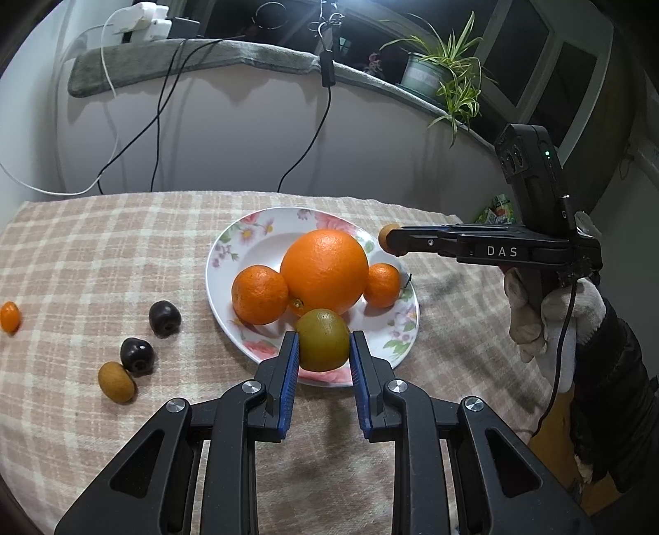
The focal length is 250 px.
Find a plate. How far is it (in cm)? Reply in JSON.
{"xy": [259, 238], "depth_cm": 22.2}
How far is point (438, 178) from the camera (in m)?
0.599
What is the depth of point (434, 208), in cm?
69.0
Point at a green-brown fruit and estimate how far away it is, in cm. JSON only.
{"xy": [323, 331], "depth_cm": 11.5}
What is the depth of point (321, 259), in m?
0.167
